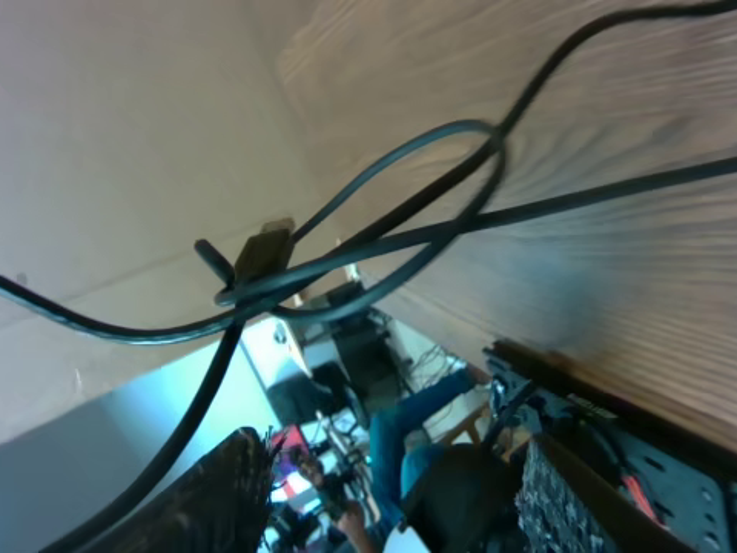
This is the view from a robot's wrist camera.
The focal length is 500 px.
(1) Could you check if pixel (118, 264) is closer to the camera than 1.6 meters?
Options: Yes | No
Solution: Yes
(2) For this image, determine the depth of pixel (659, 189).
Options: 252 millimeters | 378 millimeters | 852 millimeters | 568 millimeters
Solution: 252 millimeters
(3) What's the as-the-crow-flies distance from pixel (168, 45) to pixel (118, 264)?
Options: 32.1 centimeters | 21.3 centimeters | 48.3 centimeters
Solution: 32.1 centimeters
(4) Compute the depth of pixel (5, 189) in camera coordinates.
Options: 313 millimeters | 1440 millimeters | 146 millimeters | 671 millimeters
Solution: 671 millimeters
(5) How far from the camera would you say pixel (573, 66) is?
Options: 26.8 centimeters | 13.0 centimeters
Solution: 26.8 centimeters
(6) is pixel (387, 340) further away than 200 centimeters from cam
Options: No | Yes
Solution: Yes
